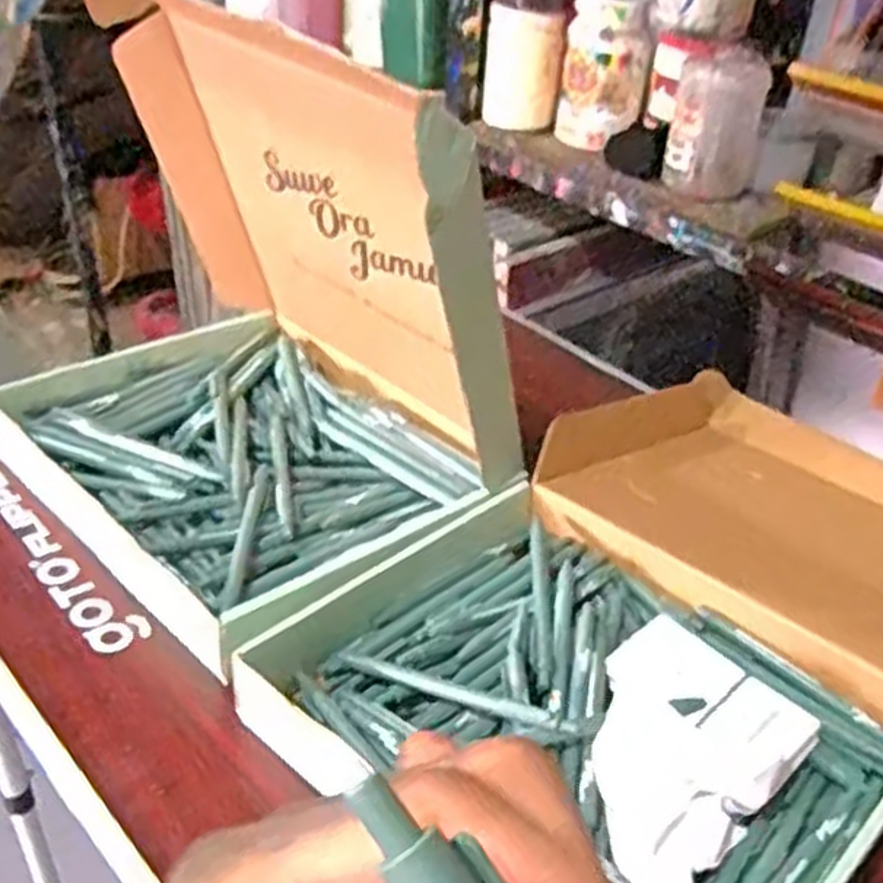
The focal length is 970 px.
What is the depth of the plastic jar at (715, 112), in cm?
108.0
